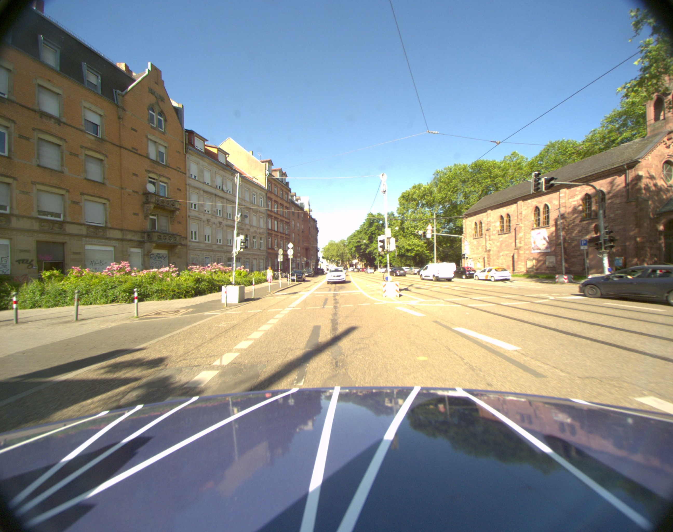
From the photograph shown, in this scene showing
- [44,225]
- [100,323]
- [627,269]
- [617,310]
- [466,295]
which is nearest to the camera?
[100,323]

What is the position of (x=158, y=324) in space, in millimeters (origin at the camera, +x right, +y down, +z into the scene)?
(-5491, 1720, 7235)

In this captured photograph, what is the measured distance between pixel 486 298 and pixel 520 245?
21114 millimetres

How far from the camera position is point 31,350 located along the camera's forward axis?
5218 mm

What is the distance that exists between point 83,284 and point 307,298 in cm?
1014

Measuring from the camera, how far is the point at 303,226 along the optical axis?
57030 millimetres

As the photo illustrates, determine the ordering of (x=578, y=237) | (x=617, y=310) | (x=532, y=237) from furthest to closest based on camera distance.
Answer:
(x=532, y=237), (x=578, y=237), (x=617, y=310)

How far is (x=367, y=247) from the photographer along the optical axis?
3020 inches

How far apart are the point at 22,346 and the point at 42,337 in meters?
0.77

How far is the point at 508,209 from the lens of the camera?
3028cm

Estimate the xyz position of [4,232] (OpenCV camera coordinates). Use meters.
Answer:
(-19.50, -2.13, 13.82)

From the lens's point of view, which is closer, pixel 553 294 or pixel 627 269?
pixel 553 294

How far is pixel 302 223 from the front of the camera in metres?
55.5

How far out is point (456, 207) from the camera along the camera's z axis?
4797cm

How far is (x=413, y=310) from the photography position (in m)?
9.49

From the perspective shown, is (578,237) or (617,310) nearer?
(617,310)

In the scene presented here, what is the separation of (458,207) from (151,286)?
53.5 metres

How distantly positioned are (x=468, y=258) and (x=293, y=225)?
33.3 metres

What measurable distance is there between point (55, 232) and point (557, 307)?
1147 inches

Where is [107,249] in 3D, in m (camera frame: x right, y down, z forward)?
(-18.26, -1.50, 18.77)

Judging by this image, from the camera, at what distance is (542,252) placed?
85.9 ft

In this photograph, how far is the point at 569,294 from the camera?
15028 millimetres

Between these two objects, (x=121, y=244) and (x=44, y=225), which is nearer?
(x=44, y=225)
